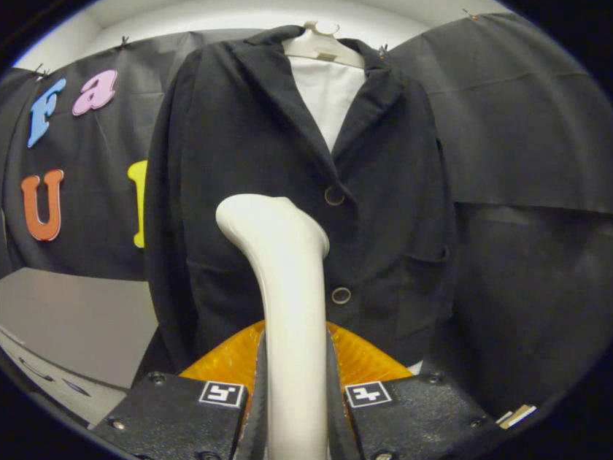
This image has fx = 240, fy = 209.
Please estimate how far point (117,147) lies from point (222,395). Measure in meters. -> Approximately 0.859m.
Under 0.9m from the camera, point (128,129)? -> yep
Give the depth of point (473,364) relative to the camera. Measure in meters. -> 0.410m, roughly.
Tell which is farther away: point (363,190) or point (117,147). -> Point (117,147) is deeper.
